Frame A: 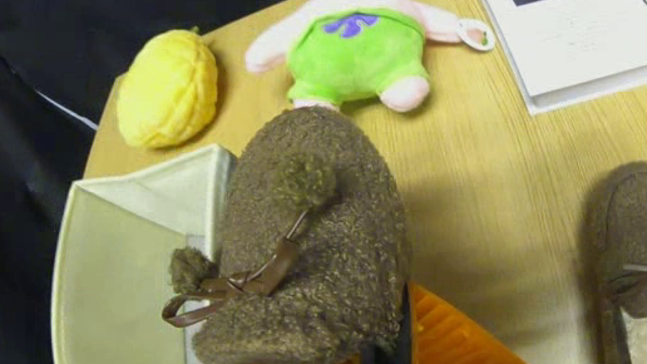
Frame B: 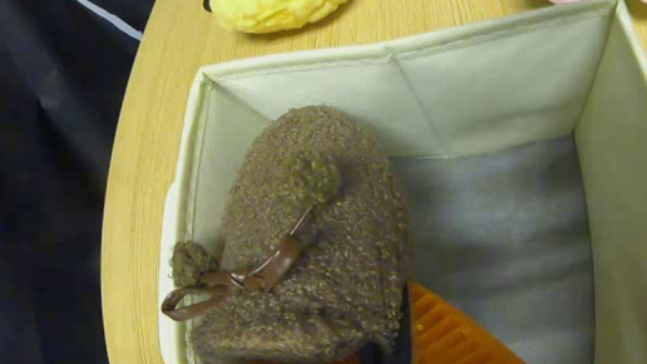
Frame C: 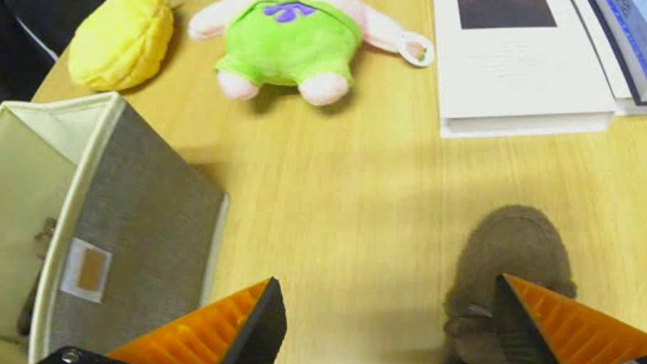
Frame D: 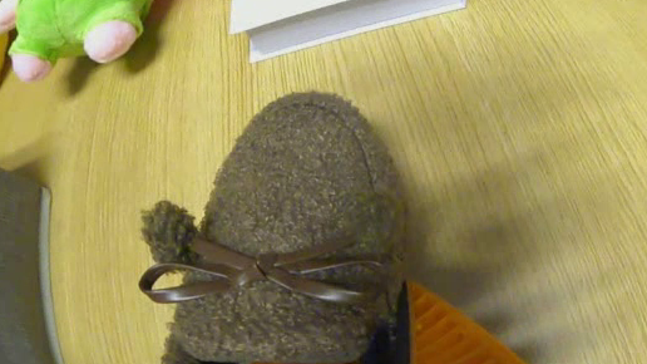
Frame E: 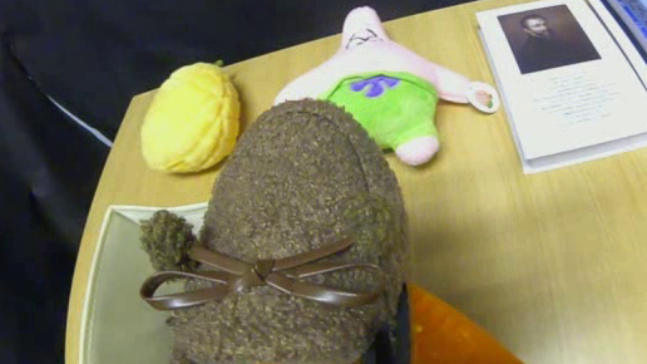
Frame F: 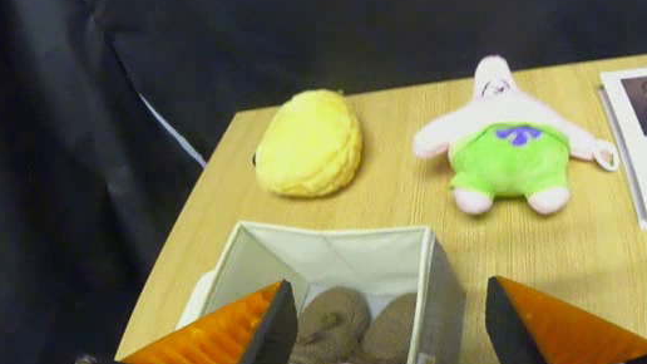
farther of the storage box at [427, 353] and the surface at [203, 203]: the surface at [203, 203]
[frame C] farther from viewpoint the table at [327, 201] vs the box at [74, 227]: the table
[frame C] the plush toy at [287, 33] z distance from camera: 14 in
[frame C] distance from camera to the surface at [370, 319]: 12 in
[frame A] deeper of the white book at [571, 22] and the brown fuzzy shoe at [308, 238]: the white book
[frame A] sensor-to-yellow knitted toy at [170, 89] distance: 18 in
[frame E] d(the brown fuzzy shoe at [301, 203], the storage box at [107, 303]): 12 in
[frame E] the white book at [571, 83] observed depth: 15 in
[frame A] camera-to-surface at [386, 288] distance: 5 in
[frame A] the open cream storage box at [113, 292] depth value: 13 in
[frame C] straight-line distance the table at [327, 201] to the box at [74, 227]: 9 in
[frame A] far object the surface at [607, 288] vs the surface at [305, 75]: the surface at [305, 75]
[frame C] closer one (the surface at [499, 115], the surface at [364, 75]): the surface at [499, 115]
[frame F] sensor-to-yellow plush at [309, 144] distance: 21 in
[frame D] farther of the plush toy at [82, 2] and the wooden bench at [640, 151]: the plush toy
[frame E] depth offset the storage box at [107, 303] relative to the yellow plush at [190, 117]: -7 in
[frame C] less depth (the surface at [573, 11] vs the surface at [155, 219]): the surface at [155, 219]
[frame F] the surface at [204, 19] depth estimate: 30 in
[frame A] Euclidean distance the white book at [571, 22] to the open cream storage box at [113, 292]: 21 in
